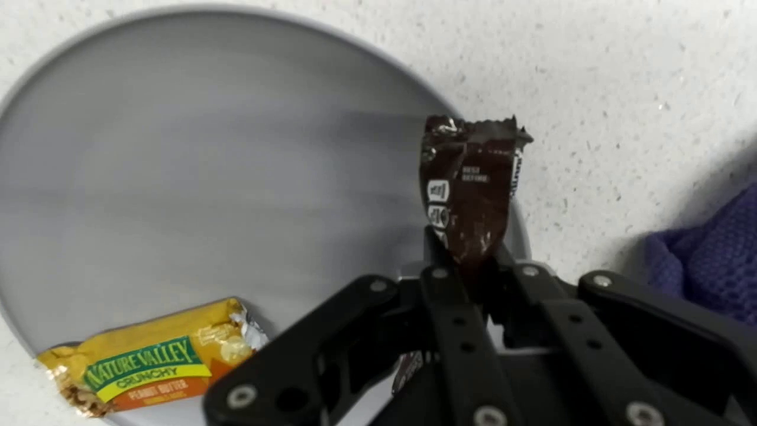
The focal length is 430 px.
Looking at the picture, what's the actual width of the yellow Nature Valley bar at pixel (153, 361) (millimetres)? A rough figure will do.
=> 43 millimetres.
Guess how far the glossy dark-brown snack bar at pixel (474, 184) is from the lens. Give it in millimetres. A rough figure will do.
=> 130 millimetres.
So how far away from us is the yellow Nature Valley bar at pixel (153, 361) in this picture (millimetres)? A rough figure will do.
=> 212 millimetres.
